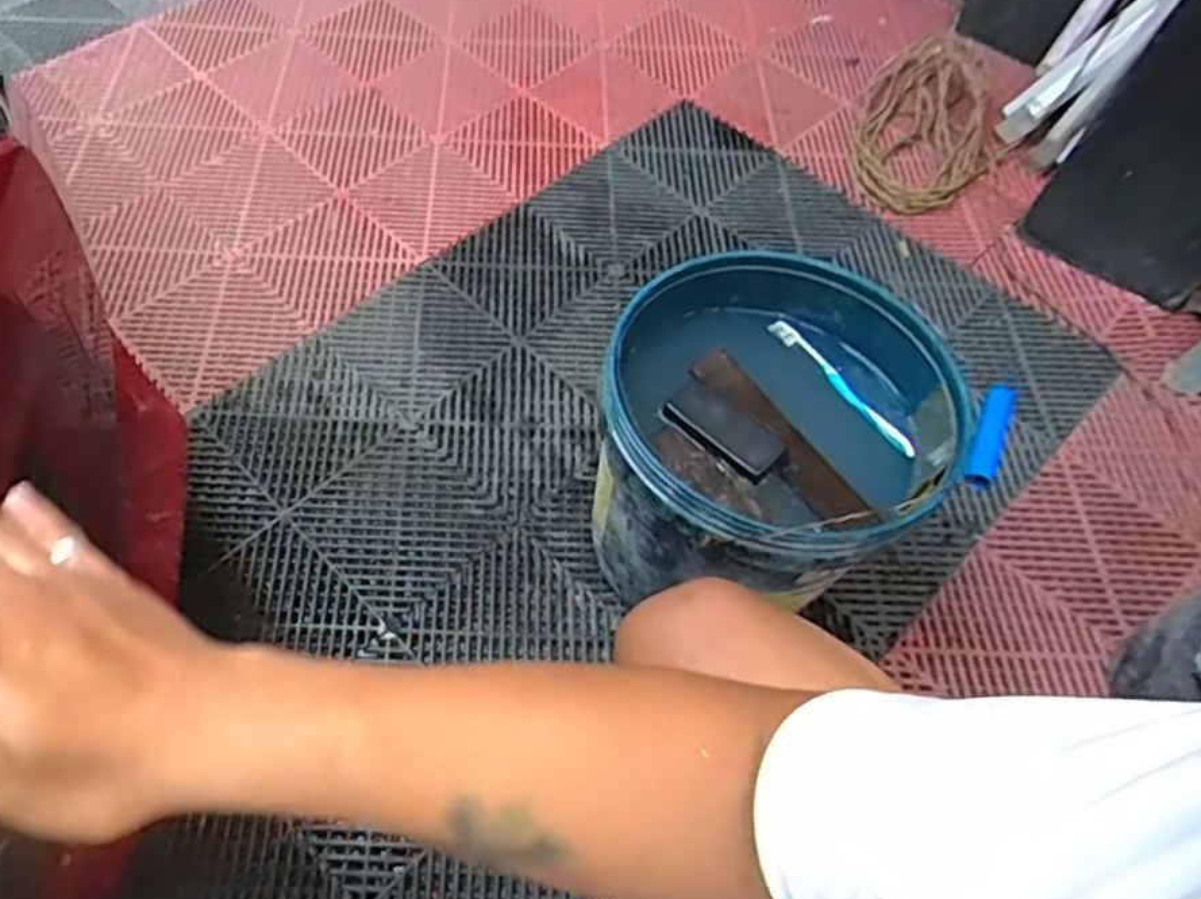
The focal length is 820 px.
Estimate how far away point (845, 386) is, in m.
0.787
